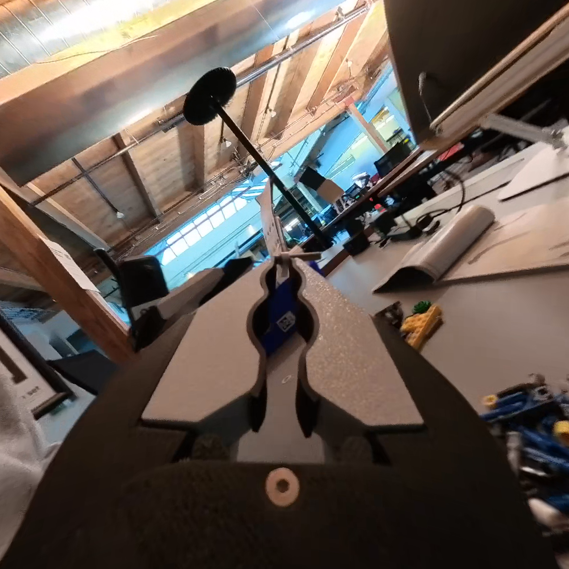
### Where along the depth axis is pixel (x=219, y=328), counting from the camera, in cm? Number only.
8.9

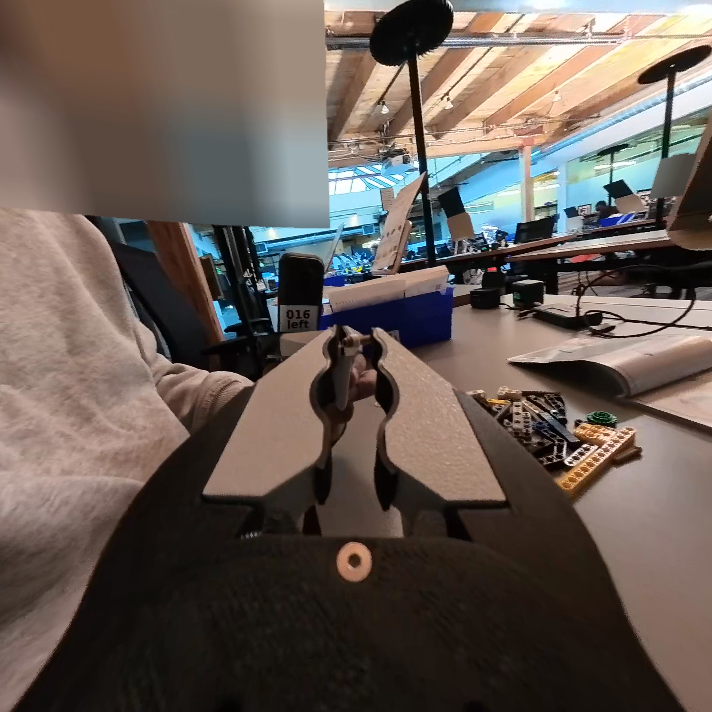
### Where along the depth axis is pixel (x=21, y=516), counting from the camera, in cm? Number only.
11.9

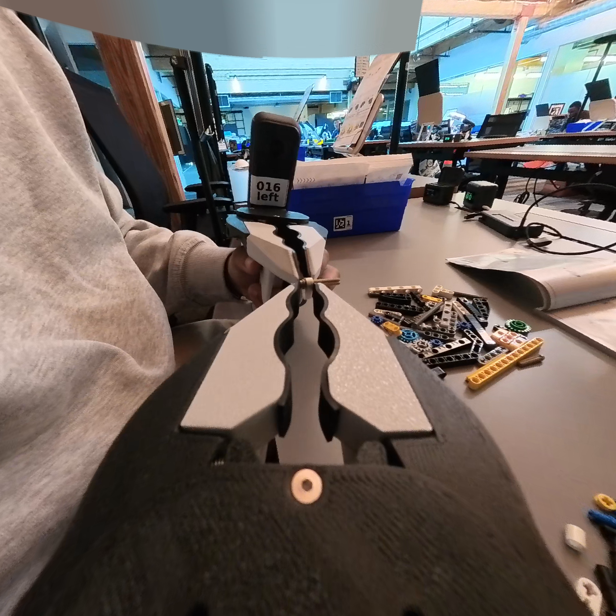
### Where along the depth axis is pixel (x=222, y=351), counting from the camera, in cm? Number only.
8.7

